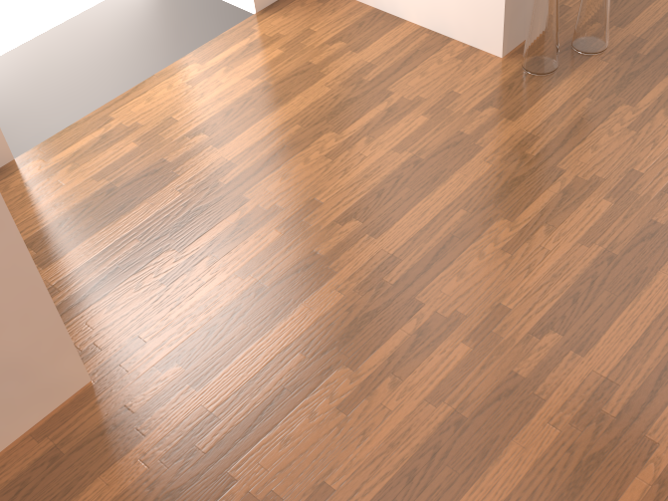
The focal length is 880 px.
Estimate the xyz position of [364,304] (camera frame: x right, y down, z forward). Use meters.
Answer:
(0.10, 0.17, 2.77)

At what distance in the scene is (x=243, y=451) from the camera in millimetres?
2435

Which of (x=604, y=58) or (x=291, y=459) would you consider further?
(x=604, y=58)

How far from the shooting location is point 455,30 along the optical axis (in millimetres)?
3746

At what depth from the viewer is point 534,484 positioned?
7.48ft

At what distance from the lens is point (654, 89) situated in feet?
11.2

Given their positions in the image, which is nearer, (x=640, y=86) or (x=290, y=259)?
(x=290, y=259)

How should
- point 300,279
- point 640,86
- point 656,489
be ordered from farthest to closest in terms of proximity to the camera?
point 640,86
point 300,279
point 656,489

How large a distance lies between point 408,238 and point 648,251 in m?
0.78

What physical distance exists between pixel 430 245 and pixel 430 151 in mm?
490

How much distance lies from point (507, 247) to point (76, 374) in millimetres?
1404

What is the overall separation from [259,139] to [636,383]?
66.2 inches

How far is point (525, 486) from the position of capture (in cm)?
228

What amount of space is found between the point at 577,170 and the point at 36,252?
1917mm

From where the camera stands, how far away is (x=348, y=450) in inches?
94.7

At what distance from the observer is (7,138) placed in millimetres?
4250

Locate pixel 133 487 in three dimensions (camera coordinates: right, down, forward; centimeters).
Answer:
(-54, 64, 239)

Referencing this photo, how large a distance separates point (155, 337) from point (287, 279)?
45cm

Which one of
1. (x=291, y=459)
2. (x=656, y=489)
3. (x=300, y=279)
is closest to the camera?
(x=656, y=489)

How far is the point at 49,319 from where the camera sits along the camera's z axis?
7.96 feet

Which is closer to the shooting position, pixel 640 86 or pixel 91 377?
pixel 91 377

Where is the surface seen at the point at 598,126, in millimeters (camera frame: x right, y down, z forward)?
(990, -462, 3280)

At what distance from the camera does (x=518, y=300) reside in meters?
2.73
